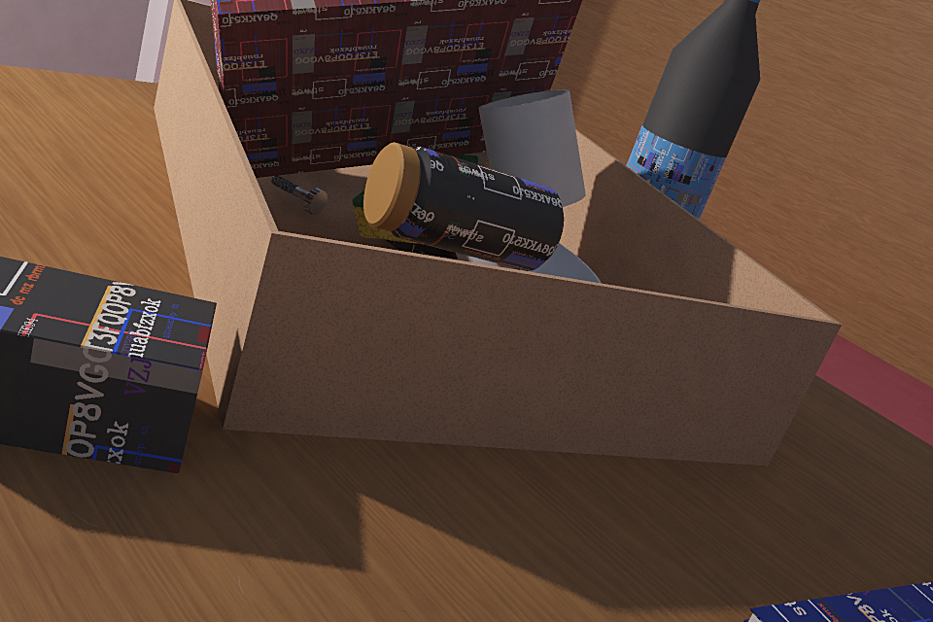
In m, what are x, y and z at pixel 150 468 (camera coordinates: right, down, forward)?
(-0.158, 0.079, 0.473)

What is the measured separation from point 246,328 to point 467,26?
334mm

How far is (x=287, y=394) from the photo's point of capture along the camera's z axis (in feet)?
1.729

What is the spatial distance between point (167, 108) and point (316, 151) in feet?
0.652

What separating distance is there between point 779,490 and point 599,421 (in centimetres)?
15.4

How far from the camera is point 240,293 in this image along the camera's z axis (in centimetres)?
52.5

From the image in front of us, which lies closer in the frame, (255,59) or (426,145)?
(255,59)

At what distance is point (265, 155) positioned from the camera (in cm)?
79.3

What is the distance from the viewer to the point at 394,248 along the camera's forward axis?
85.2cm

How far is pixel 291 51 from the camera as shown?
27.33 inches

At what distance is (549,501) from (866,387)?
8.687ft

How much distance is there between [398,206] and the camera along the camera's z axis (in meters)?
0.588

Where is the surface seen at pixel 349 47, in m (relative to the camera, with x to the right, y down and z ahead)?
(-0.087, -0.197, 0.705)

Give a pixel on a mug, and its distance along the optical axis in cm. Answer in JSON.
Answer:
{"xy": [535, 141], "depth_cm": 74.0}

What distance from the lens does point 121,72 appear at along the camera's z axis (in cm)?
291.3

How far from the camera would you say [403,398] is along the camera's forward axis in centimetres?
55.6

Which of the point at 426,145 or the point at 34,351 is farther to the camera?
the point at 426,145

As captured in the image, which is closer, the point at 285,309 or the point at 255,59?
the point at 285,309
